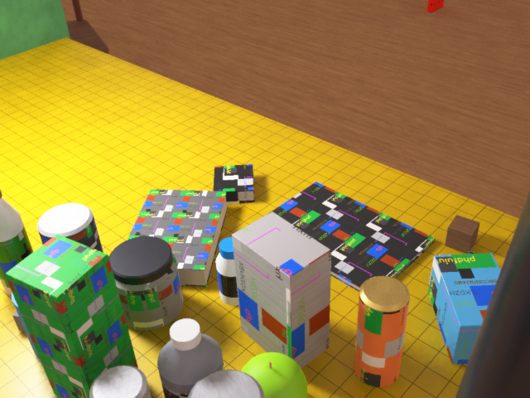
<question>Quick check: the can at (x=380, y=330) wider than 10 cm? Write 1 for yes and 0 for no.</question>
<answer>0</answer>
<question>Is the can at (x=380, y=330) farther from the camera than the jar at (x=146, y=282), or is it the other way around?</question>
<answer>jar</answer>
